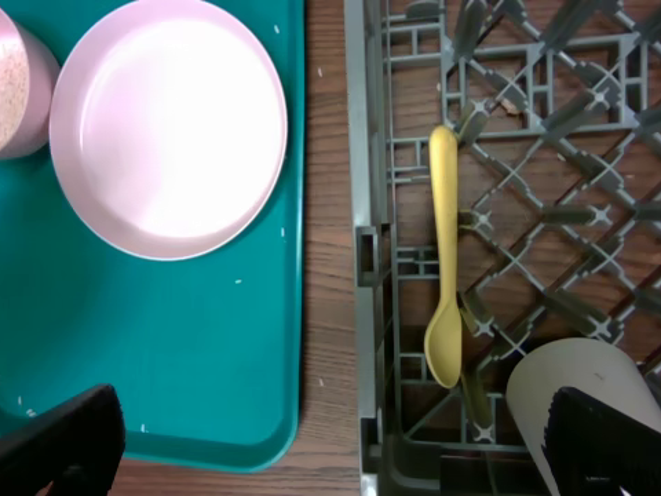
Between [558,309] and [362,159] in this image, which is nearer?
[362,159]

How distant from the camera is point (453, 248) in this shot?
26.1 centimetres

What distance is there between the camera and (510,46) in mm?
267

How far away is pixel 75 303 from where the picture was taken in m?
0.367

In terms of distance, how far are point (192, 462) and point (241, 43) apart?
0.311m

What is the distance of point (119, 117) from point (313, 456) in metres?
0.297

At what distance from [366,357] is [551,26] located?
0.208 meters

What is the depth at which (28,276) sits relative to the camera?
1.230ft

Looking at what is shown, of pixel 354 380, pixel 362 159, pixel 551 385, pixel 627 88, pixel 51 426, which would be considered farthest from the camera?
pixel 354 380

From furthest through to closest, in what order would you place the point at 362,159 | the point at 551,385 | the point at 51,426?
the point at 551,385 > the point at 362,159 > the point at 51,426

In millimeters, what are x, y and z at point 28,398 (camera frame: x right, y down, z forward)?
(-261, 130, 384)

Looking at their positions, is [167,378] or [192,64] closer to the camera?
[192,64]

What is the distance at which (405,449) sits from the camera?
11.47 inches

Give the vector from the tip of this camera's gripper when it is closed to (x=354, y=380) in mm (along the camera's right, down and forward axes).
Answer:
(17, 62, 230)

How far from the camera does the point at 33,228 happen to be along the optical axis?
370 mm

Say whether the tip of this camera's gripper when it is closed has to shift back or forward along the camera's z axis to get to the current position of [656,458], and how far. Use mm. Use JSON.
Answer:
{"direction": "back", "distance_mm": 31}

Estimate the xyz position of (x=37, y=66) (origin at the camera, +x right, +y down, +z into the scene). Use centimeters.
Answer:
(-20.8, -12.9, 31.6)

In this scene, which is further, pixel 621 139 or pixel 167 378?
pixel 167 378

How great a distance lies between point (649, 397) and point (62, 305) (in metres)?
0.412

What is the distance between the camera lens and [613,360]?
236 millimetres

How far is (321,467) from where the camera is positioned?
336 millimetres

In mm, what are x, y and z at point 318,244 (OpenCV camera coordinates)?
(-8, -2, 322)

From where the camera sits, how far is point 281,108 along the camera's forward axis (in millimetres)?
309

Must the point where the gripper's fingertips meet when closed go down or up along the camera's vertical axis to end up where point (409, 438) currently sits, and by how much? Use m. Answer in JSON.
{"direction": "down", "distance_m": 0.095}

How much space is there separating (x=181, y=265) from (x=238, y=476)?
0.564 feet

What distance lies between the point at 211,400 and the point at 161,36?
0.912 ft

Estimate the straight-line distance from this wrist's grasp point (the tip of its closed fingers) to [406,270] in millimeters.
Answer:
213
